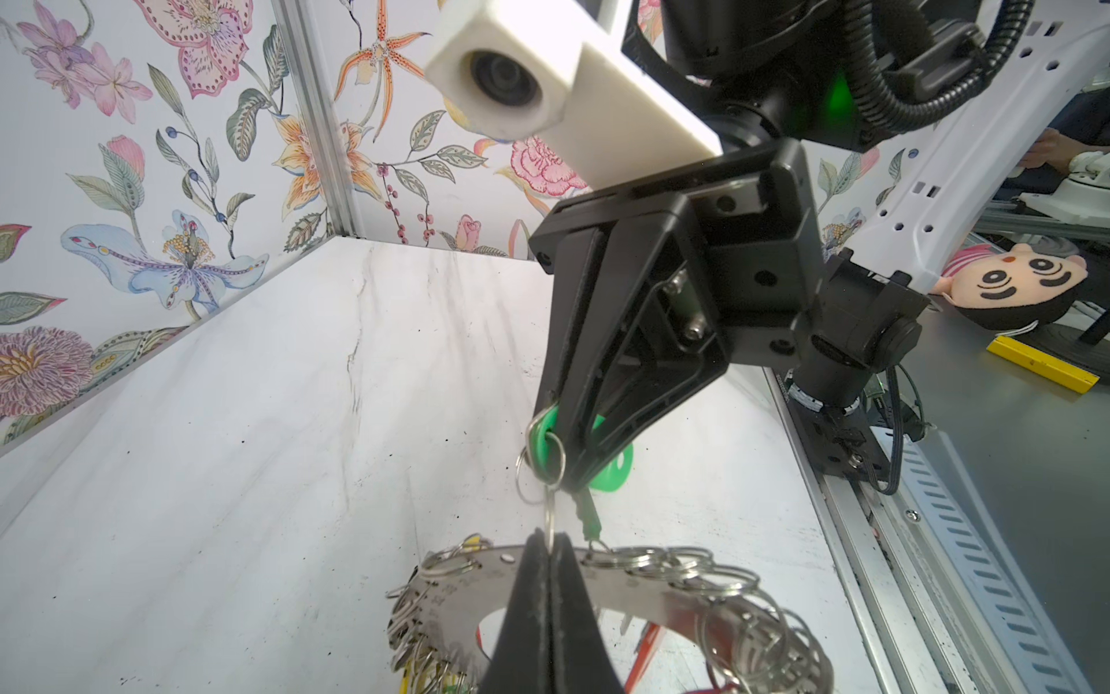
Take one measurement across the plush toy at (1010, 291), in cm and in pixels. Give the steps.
True span ≈ 10.0 cm
Endpoints: (1008, 251), (1012, 329)
Span in pixels = sqrt((1012 - 1008)^2 + (329 - 251)^2) = 78 px
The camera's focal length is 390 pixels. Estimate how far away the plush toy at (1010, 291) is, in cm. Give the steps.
Distance from the camera = focal length * true span / span in pixels = 390 * 10.0 / 78 = 50.0 cm
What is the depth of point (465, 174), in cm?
69.4
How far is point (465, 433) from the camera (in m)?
0.382
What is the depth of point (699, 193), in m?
0.127
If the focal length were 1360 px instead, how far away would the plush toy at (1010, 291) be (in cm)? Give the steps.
Distance from the camera = focal length * true span / span in pixels = 1360 * 10.0 / 78 = 174.4 cm
